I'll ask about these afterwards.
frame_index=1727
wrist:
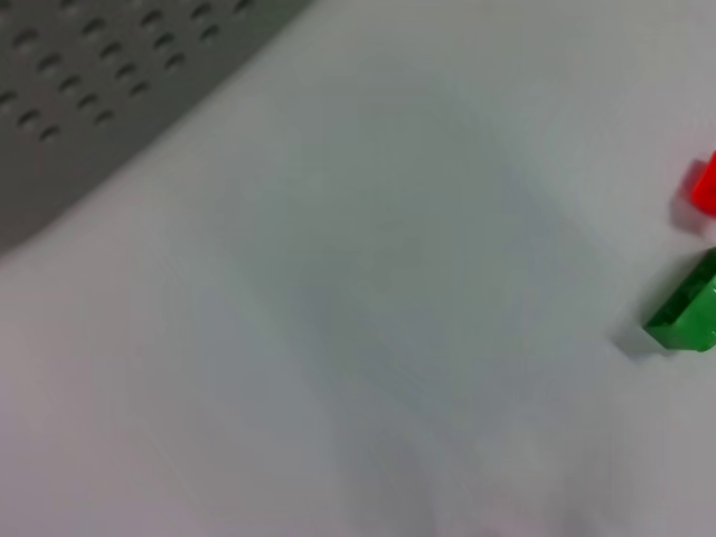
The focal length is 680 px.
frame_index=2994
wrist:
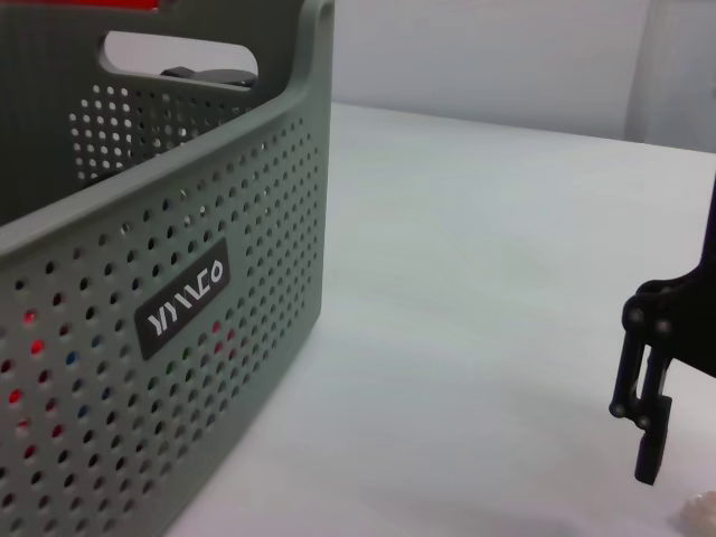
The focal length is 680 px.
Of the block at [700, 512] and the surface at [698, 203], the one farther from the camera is the surface at [698, 203].
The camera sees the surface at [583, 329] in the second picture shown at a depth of 42.5 centimeters.
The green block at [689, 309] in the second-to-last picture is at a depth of 18.0 centimeters.
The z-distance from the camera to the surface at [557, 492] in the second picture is 31.0 centimeters.
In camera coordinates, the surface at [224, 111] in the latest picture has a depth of 41.4 centimeters.
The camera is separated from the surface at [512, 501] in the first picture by 18.6 centimeters.
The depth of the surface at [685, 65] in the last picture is 72.8 centimeters.
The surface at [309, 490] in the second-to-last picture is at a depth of 18.4 centimeters.
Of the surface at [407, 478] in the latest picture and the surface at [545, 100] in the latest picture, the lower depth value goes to the surface at [407, 478] in the latest picture.
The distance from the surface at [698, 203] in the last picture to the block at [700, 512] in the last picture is 38.0 centimeters.
